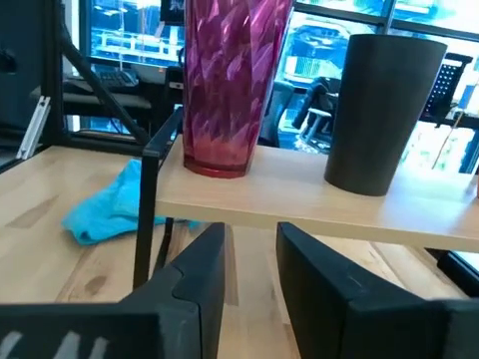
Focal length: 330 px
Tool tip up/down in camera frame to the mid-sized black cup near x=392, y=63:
Up
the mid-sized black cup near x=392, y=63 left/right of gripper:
Right
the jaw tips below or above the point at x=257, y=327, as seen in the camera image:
Above
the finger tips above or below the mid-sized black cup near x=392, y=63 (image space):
Below
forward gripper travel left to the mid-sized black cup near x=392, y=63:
16.0 centimeters
